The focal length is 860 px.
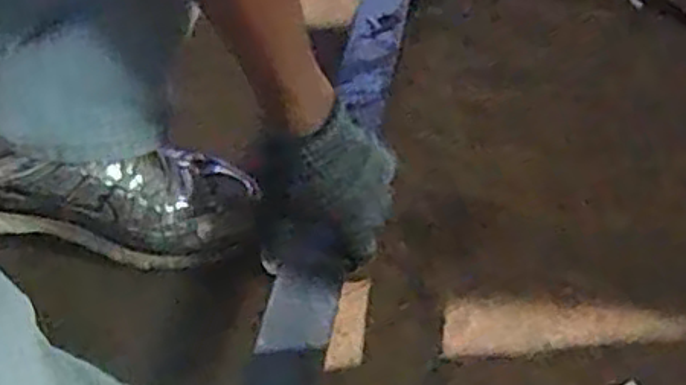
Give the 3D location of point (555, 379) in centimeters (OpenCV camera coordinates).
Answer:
(14.6, 13.0, 59.3)

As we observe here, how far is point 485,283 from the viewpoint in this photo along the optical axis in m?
0.660

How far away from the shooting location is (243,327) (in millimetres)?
646

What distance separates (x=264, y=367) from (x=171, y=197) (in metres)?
0.143

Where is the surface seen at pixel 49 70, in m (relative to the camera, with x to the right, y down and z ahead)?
(-0.186, -0.077, 0.537)

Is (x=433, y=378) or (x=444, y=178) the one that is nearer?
(x=433, y=378)

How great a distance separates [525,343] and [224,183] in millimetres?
255

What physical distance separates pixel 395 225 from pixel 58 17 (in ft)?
0.979

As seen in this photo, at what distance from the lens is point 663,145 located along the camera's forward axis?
769mm

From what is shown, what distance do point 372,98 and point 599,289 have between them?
0.246 meters

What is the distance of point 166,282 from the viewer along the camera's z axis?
64.7 cm

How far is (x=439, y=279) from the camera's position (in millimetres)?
657

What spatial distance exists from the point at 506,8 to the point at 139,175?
46.1 cm

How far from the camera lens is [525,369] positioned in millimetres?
595

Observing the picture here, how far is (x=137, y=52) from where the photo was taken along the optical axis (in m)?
0.551

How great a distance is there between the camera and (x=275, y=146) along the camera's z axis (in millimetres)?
575

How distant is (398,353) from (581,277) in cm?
15.9

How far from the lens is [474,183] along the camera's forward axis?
73.5 centimetres

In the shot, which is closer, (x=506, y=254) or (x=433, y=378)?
(x=433, y=378)

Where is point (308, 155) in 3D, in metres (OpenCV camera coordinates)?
(-0.024, -0.024, 0.577)
